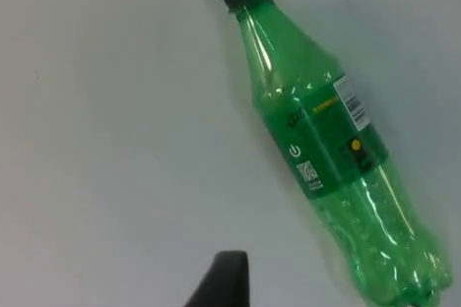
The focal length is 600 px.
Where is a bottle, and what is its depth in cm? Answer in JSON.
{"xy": [311, 109], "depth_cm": 36.3}
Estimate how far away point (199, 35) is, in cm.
40.5
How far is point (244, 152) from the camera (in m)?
0.41
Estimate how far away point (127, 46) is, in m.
0.39
